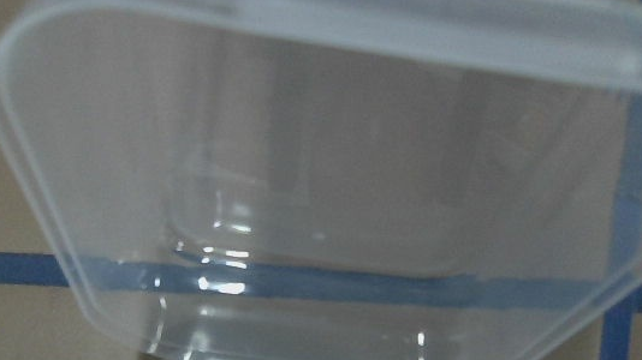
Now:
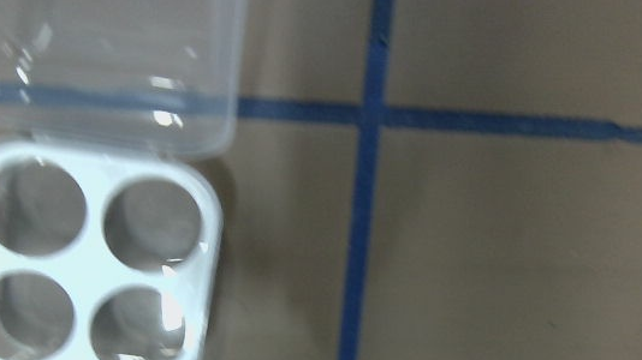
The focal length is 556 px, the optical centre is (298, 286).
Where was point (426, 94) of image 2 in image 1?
out of view
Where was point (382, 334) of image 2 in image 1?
out of view
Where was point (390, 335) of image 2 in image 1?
out of view
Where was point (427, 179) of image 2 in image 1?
out of view
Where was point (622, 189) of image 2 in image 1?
out of view
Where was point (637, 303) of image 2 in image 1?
out of view
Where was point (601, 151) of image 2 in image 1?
out of view
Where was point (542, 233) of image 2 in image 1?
out of view
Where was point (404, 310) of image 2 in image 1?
out of view
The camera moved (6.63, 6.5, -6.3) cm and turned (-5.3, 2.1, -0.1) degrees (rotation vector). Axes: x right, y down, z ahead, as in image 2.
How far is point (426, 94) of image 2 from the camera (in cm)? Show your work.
In image 1: out of view, so can't triangulate
Estimated depth: about 25.5 cm
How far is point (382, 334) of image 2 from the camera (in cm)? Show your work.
In image 1: out of view, so can't triangulate
Estimated depth: about 27.5 cm
